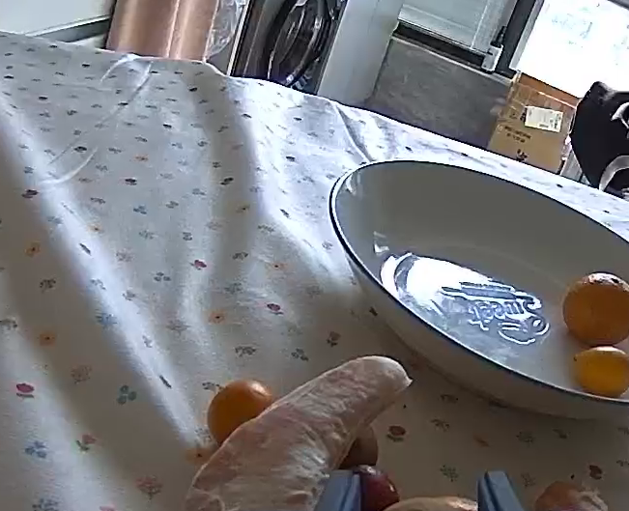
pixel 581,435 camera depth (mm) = 289
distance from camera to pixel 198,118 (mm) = 483
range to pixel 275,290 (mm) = 318
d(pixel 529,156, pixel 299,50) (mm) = 965
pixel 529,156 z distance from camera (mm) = 2466
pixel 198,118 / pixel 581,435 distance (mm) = 324
